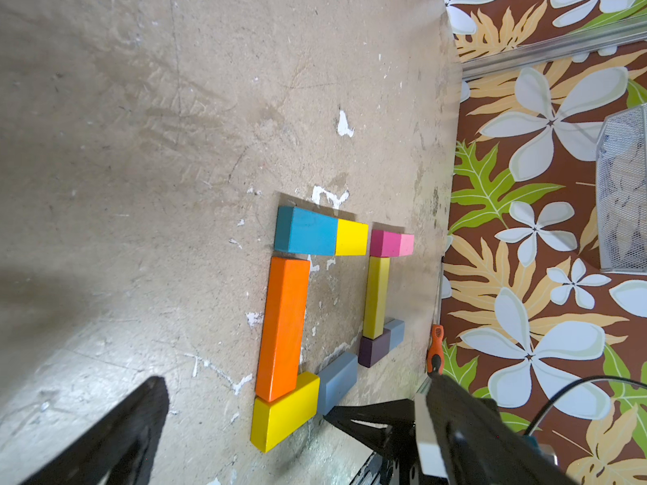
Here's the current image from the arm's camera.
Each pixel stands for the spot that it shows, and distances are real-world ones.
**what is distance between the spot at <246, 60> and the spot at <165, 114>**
0.063 m

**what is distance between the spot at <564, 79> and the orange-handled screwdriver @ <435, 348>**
0.649 m

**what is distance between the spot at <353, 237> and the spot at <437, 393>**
0.162 m

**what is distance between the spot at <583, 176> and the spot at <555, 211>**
0.085 m

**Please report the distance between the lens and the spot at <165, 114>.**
0.120 m

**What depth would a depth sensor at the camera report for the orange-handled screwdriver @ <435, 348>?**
0.627 m

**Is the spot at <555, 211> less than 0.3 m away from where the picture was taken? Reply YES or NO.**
NO

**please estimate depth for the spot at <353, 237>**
0.254 m

